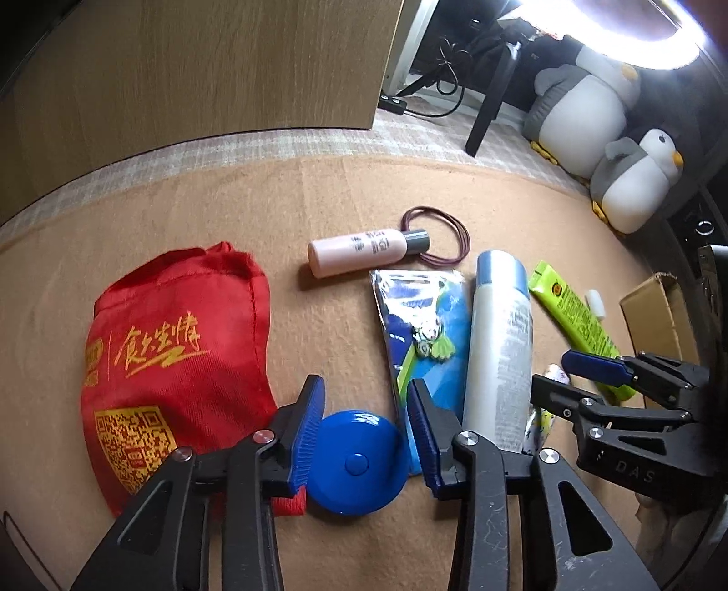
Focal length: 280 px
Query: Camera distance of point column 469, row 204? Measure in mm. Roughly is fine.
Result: Point column 469, row 204 appears at a camera distance of 215 mm.
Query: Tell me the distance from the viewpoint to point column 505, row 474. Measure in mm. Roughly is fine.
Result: The estimated depth of point column 505, row 474 from the camera is 65 mm.
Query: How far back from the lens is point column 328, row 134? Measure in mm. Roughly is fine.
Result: From where the picture was taken, point column 328, row 134 is about 217 mm away.
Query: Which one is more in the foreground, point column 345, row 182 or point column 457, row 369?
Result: For point column 345, row 182 versus point column 457, row 369, closer to the camera is point column 457, row 369.
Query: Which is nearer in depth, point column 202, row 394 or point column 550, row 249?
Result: Between point column 202, row 394 and point column 550, row 249, the lens is nearest to point column 202, row 394.
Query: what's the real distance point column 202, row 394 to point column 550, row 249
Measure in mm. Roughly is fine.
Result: Taking depth into account, point column 202, row 394 and point column 550, row 249 are 288 mm apart.
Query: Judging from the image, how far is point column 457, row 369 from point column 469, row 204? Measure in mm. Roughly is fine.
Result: Point column 457, row 369 and point column 469, row 204 are 147 mm apart.
